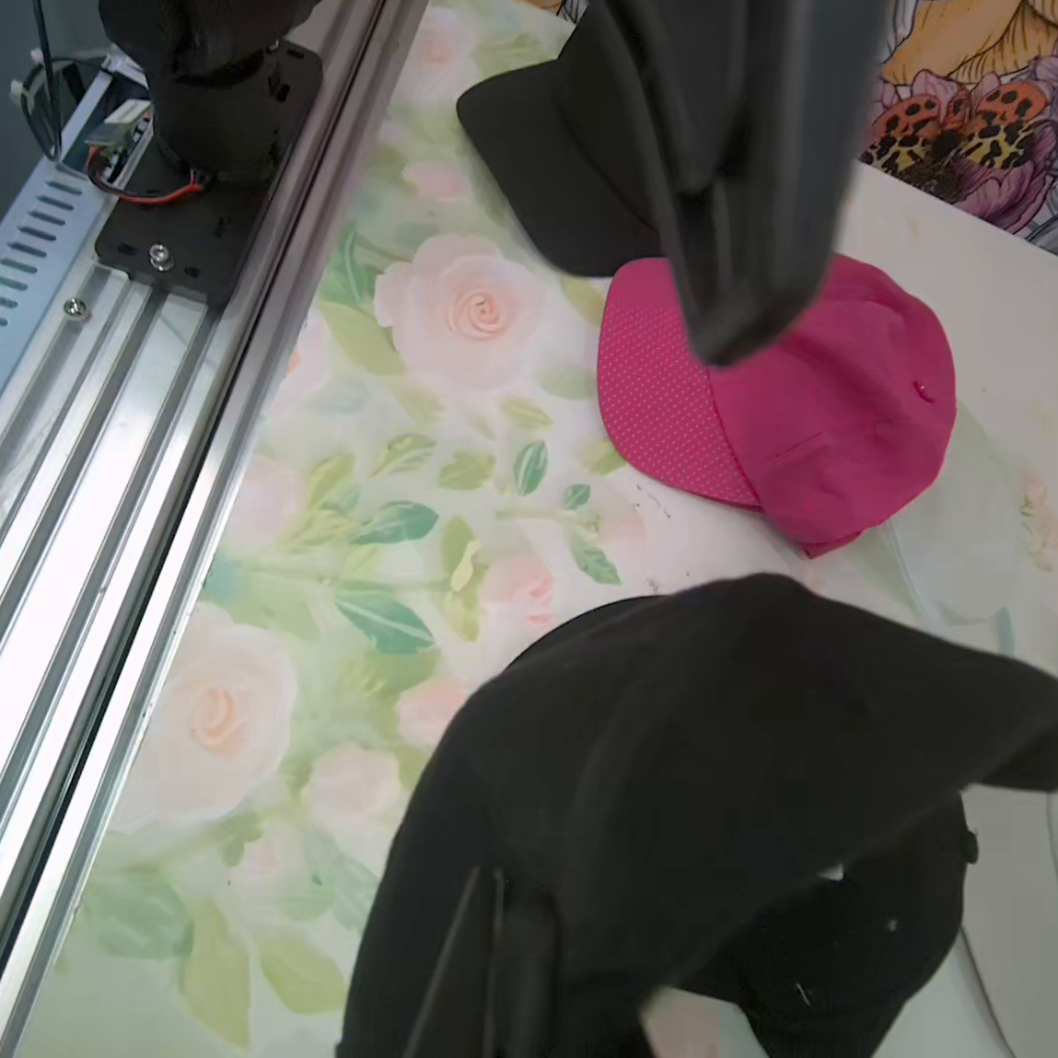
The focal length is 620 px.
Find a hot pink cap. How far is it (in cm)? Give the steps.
Position in the image: (808, 434)
Edges: (601, 408), (955, 405)
Apparent size = sqrt((955 - 601)^2 + (408 - 405)^2) = 354 px
True size: about 22.0 cm
Distance = focal length * true size / apparent size = 620 * 22.0 / 354 = 38.5 cm
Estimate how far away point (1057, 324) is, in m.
0.563
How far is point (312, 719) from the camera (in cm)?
30.1
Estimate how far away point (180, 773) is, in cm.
28.0
